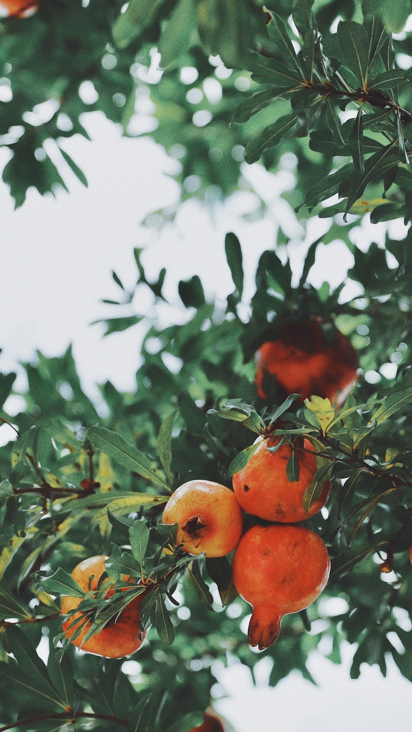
I need the width of the orange pomegranate at (279, 575). Give it in centimetres. A rough figure will do.
=> 7 cm
How far from the orange pomegranate at (279, 575) is the green leaf at (125, 454)? Give it in centimetres. A rough figure will do.
=> 15 cm
Tell me how long the green leaf at (125, 454) is, end to end. Give it in centimetres. A rough figure will do.
=> 8 cm
